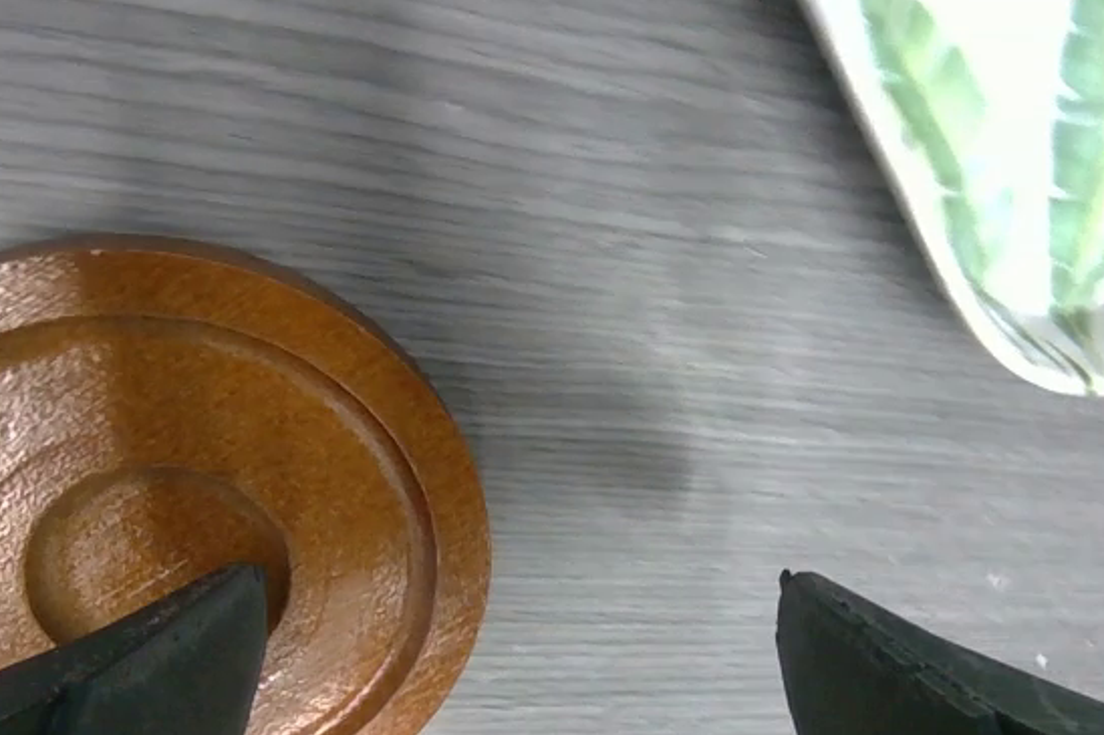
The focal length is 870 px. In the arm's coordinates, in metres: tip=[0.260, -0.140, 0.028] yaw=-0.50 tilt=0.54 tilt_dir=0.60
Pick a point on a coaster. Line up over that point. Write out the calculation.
Coaster: pixel (115, 417)
Spot straight below the gripper: (497, 544)
Gap right in the picture ≈ -0.060 m
Gap up in the picture ≈ 0.033 m
Picture right, in the arm's axes = (cos(yaw), sin(yaw)) = (cos(-0.50), sin(-0.50)) = (0.878, -0.479)
Picture up, in the arm's axes = (-sin(yaw), cos(yaw)) = (0.479, 0.878)
Move = gap right × picture right + gap up × picture up = -0.060 × (0.878, -0.479) + 0.033 × (0.479, 0.878) = (-0.037, 0.058) m
New position = tip + move = (0.260, -0.140) + (-0.037, 0.058) = (0.223, -0.082) m
Length of the move = √((-0.037)² + 0.058²) = 0.069 m
Lined up before the move (within 0.02 m)? 0.069 ≥ 0.02, so no
